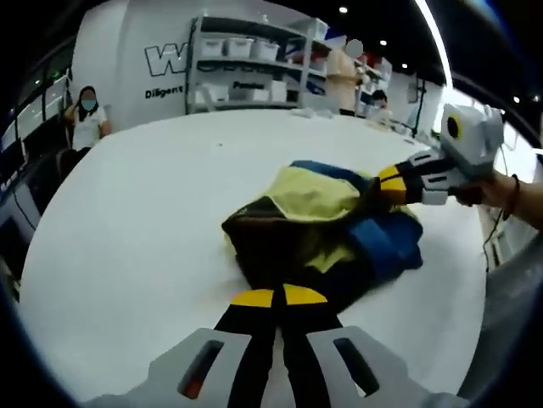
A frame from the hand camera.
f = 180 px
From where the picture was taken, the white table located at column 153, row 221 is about 177 millimetres away.
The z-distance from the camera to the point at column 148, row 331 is 84 millimetres.
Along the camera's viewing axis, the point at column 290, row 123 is 671 millimetres out.
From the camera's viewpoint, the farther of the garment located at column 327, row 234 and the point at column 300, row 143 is the point at column 300, row 143.
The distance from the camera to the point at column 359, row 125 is 1031 millimetres.
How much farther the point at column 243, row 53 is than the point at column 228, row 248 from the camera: 1310 millimetres.
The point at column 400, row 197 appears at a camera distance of 159 millimetres.
